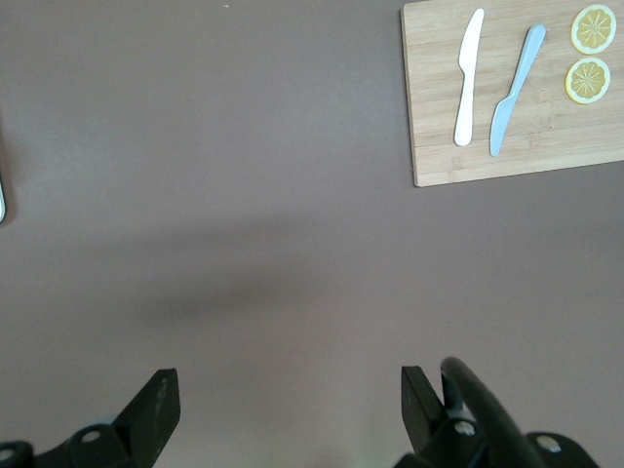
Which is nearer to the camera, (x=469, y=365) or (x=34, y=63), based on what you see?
(x=34, y=63)

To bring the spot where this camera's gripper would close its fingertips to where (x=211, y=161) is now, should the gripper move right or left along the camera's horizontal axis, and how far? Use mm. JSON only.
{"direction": "left", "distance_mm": 134}

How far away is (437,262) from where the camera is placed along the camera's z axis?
1.848 ft

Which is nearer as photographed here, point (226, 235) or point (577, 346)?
point (226, 235)

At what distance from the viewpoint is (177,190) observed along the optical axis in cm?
53.7

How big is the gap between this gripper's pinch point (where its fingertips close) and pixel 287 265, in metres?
0.40

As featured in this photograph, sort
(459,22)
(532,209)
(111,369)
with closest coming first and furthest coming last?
(459,22), (532,209), (111,369)

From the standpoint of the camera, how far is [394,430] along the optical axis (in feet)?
2.02

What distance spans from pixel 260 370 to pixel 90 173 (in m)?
0.38

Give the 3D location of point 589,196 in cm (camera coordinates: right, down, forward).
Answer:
(40.3, -5.7, 54.7)

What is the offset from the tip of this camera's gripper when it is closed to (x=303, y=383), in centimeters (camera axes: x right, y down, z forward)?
(-0.6, 17.5, 43.2)

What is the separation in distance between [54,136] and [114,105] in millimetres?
96

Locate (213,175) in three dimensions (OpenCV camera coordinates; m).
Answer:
(-0.143, -0.086, 0.534)

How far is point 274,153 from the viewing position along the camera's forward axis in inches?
20.85

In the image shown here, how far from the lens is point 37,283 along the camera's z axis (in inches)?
21.97

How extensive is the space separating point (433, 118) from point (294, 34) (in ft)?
0.72

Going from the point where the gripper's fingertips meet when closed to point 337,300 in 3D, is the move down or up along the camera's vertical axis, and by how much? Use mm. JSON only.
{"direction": "down", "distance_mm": 39}

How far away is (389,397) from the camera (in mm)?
603

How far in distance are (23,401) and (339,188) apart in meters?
0.60

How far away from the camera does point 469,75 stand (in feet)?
1.65

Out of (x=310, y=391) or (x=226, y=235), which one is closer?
(x=226, y=235)

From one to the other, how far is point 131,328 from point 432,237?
475mm

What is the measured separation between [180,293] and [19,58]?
0.38m

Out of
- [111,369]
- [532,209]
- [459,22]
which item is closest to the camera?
[459,22]

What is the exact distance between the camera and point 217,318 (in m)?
0.57

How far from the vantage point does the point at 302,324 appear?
0.58 metres

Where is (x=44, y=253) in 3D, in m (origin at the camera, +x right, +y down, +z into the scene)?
(-0.397, 0.026, 0.550)
